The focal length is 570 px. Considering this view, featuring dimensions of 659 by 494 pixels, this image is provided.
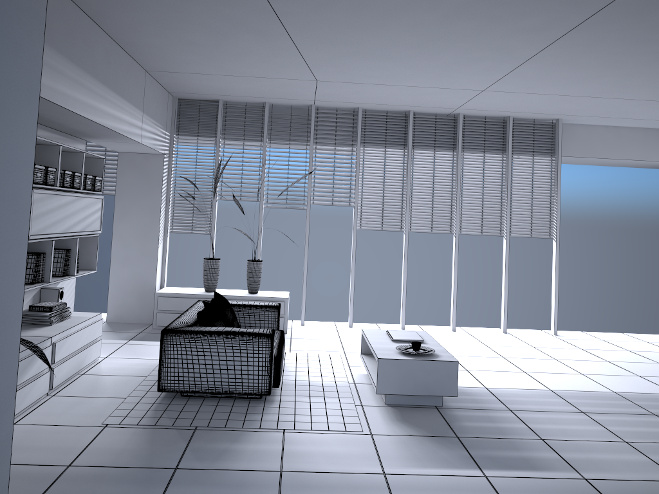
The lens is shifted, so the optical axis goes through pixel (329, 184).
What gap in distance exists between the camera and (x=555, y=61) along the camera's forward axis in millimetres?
5347

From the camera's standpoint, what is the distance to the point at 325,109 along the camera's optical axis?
8.21 m

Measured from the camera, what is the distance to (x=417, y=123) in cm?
812

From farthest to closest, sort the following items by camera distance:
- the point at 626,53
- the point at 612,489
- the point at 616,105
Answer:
the point at 616,105 > the point at 626,53 > the point at 612,489

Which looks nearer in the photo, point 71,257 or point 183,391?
point 183,391

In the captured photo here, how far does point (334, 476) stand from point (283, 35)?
11.4ft

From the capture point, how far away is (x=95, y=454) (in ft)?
11.2

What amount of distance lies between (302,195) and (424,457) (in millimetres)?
4760

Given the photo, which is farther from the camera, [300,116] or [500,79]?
[300,116]

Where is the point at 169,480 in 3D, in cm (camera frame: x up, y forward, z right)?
(-163, 311, -88)

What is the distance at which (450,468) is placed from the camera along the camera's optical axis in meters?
3.44

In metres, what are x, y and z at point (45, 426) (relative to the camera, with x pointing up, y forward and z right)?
(-1.62, 3.80, -1.90)

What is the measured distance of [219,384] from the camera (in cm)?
442

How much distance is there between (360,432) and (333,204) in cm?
428

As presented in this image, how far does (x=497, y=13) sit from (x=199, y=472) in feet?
12.0

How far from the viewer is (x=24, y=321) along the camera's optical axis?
190 inches

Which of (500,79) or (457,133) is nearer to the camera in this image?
(500,79)

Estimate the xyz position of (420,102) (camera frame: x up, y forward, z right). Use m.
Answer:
(1.07, 7.47, 1.20)

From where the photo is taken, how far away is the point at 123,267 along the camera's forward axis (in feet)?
24.3

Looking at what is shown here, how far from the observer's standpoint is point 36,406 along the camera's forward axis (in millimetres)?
4165

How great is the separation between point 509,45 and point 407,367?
9.40 ft

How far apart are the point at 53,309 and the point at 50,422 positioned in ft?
4.16

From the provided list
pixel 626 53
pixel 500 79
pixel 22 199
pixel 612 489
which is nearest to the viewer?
pixel 22 199
